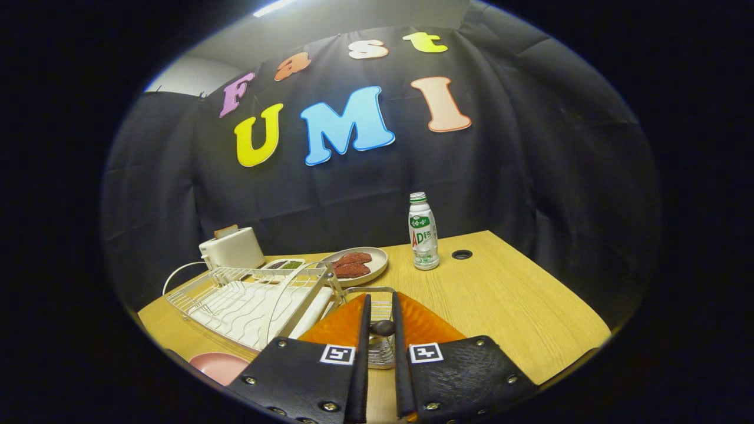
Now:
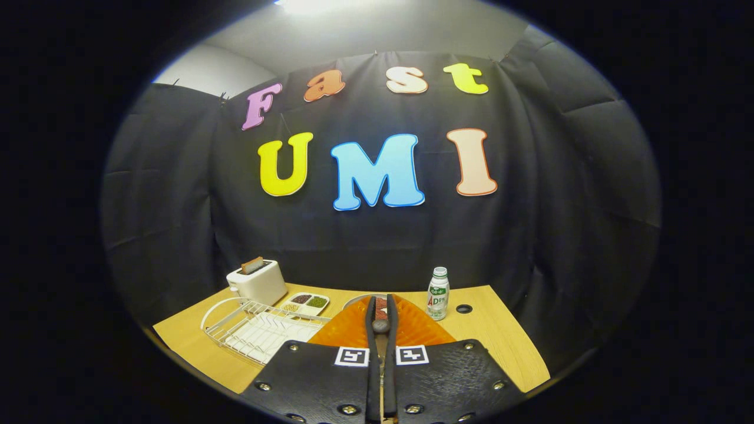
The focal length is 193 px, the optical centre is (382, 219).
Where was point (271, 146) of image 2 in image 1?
[246, 123]
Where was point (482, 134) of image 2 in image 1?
[446, 80]
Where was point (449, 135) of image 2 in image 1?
[413, 84]
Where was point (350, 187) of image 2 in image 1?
[320, 141]
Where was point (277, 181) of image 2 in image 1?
[251, 152]
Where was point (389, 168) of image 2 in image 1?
[356, 116]
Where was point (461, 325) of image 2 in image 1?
[462, 273]
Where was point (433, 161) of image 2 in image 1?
[401, 106]
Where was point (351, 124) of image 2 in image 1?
[318, 90]
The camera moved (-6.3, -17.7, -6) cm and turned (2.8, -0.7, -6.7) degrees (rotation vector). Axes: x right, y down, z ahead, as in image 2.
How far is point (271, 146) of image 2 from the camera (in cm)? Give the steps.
Same point in image 1: (246, 123)
Lens distortion: too large to triangulate
Depth by eye ≈ 72.4 cm
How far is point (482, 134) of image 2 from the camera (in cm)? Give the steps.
Same point in image 1: (446, 80)
Lens distortion: too large to triangulate
Depth by eye ≈ 60.2 cm
